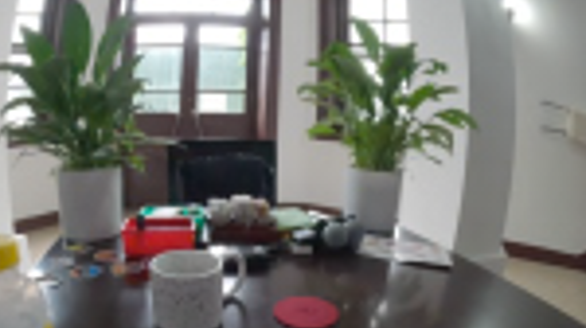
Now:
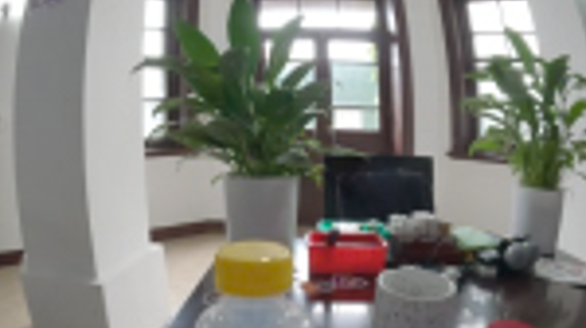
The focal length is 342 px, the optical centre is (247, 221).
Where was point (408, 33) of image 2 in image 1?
[281, 19]
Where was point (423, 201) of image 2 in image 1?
[262, 183]
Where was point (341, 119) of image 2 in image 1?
[206, 102]
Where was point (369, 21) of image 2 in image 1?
[244, 7]
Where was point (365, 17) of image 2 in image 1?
[240, 3]
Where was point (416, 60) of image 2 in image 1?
[285, 45]
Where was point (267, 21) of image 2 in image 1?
[142, 5]
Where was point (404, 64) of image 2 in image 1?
[273, 49]
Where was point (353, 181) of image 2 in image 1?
[192, 166]
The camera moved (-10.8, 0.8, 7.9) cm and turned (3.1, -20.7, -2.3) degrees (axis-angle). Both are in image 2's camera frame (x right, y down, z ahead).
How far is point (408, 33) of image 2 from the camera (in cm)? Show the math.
Same point in image 1: (281, 19)
Lens distortion: too large to triangulate
Depth by eye ≈ 285.8 cm
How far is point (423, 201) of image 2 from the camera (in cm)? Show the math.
Same point in image 1: (262, 183)
Lens distortion: too large to triangulate
Depth by eye ≈ 105.1 cm
